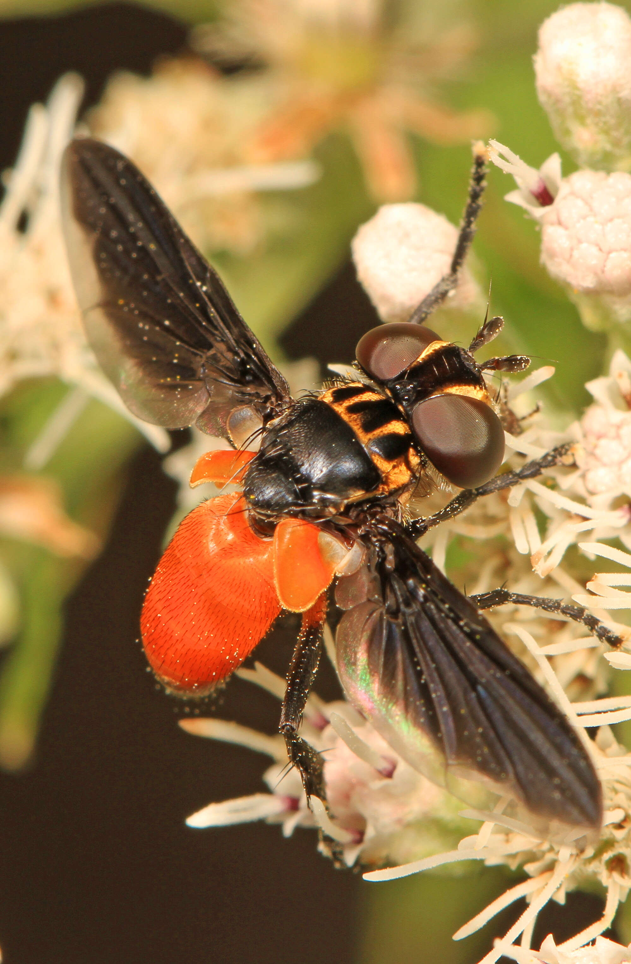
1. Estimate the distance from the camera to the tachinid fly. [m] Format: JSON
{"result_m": 0.035}
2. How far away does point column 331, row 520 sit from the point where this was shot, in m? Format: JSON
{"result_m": 0.035}
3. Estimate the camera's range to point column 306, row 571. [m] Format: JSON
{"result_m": 0.034}
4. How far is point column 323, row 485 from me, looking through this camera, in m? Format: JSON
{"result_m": 0.034}
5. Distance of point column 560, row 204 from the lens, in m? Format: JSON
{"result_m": 0.037}
